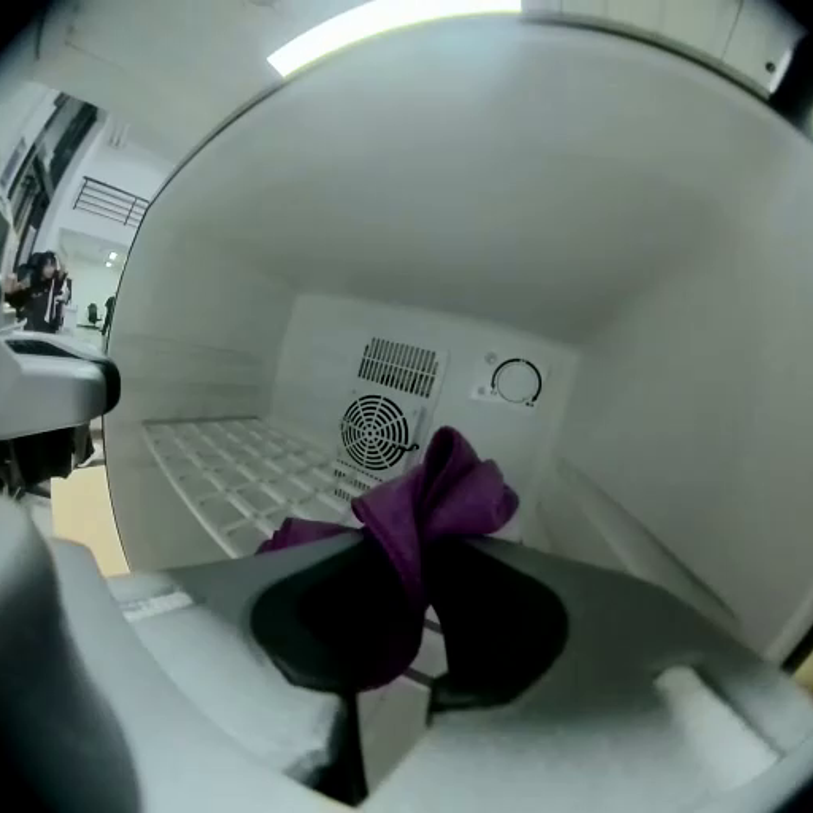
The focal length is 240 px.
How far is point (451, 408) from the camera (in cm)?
22.9
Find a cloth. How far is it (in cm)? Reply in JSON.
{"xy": [439, 496], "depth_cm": 9.8}
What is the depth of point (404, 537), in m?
0.09
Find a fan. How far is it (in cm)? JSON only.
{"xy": [377, 429], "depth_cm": 24.5}
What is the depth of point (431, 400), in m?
0.24
